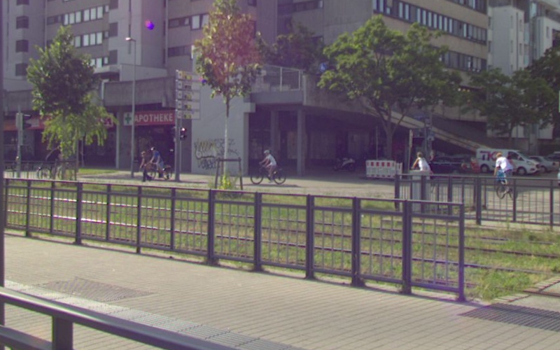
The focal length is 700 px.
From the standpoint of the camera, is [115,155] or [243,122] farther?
[115,155]

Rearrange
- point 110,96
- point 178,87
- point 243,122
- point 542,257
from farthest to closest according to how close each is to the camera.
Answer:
point 110,96 → point 178,87 → point 243,122 → point 542,257

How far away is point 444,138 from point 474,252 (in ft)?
160

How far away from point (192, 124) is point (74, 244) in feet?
134

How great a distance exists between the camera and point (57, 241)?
11.5 metres

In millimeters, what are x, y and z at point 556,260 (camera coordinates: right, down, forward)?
(4038, 1211, 10510)

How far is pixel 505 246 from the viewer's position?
11.8m

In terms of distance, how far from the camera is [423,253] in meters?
11.1

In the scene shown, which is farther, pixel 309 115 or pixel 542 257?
pixel 309 115

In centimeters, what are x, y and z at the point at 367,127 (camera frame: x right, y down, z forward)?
(682, -368, 5471)

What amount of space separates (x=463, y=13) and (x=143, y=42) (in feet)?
116

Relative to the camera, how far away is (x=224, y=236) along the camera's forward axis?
12995mm

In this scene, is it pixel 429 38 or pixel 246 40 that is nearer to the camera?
pixel 246 40

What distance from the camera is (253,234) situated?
13292 millimetres

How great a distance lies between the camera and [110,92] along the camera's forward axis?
5314cm

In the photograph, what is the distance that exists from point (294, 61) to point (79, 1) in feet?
110

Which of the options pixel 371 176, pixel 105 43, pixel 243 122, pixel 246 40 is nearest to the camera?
pixel 246 40

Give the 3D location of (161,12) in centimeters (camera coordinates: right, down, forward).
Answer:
(-1193, -1588, 6888)

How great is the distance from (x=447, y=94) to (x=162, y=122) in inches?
831

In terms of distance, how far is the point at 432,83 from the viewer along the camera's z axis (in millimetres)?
41094

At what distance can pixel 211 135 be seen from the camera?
4684 cm

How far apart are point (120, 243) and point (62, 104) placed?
17.0m

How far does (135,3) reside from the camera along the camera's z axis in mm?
67297
